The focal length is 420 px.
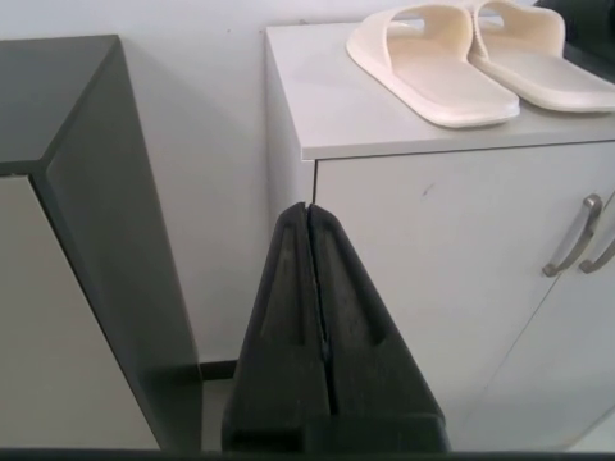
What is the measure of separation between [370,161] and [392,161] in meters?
0.024

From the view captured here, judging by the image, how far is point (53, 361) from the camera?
1.667ft

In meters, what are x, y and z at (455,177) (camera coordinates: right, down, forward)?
(0.160, -0.058, 0.471)

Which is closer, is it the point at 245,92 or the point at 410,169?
the point at 410,169

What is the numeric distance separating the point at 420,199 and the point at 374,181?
0.208 feet

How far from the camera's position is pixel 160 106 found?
632 millimetres

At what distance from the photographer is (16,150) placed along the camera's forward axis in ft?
1.159

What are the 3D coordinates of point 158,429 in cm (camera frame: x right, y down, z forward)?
(-24.5, 32.8, 66.3)

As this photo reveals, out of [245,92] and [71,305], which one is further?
[245,92]

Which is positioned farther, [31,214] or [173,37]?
[173,37]

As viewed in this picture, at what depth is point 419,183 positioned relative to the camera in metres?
0.473

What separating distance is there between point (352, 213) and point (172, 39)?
364 millimetres

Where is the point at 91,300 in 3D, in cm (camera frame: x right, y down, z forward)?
(-25.1, 8.1, 46.6)

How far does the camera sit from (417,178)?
1.534 ft

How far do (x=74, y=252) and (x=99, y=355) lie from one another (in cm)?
17.4

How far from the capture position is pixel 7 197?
363mm

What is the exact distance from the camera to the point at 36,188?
0.368 metres

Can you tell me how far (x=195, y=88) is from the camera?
63.0 cm

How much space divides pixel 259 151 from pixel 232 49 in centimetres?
17.5

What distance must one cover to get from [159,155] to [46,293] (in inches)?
12.34

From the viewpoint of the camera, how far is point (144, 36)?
569 mm
